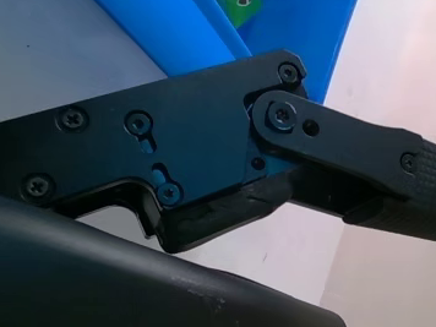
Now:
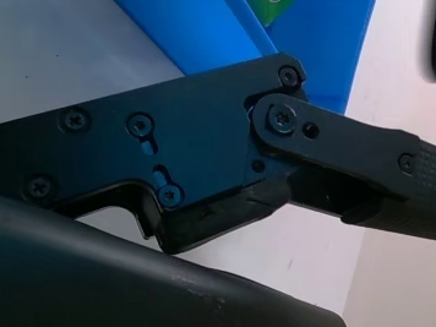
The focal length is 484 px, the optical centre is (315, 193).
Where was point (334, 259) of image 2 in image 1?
[314, 254]
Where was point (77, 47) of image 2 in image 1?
[50, 41]
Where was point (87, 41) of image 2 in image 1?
[61, 35]
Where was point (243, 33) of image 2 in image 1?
[216, 34]
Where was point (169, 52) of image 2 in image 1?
[146, 47]
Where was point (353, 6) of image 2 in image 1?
[335, 6]
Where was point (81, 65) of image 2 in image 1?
[54, 59]
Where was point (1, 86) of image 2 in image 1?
out of view
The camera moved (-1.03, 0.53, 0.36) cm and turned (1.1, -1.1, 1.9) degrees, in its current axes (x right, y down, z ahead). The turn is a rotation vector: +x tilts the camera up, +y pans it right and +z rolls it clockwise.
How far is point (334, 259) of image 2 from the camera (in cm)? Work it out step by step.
In image 1: (314, 254)
Lens distortion: small
Corrected for the turn = (314, 254) rotated by (-1.1, 1.1, -1.9) degrees = (325, 263)
Parallax in x = 325 - 334 = -9 px, too small to triangulate
Depth by eye ~ 53.3 cm
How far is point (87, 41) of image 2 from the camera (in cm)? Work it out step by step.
In image 1: (61, 35)
Lens distortion: small
Corrected for the turn = (61, 35) rotated by (-1.1, 1.1, -1.9) degrees = (69, 55)
Parallax in x = 69 - 87 = -18 px
Pixels from centre = 69 - 315 = -246 px
Depth = (focal length * move right - pixels from centre * move ahead) / parallax = (484 * (-1.03) - (-246) * 0.36) / (-18) = (-498.52 - (-88.56)) / (-18) = -409.96 / (-18) = 22.8 cm
